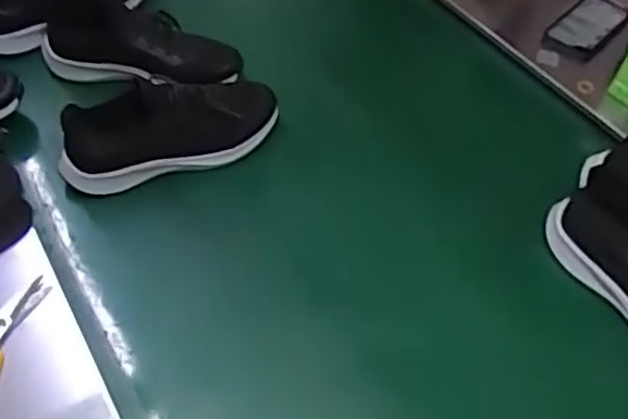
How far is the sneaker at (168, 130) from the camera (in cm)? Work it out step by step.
Opposite edges: (60, 155), (277, 100)
Real size across the view ≈ 29.9 cm
Apparent size = √((277 - 60)² + (155 - 100)²) = 224 px
Focal length ≈ 680 px
Depth = focal length × real size / apparent size = 680 × 29.9 / 224 = 90.8 cm
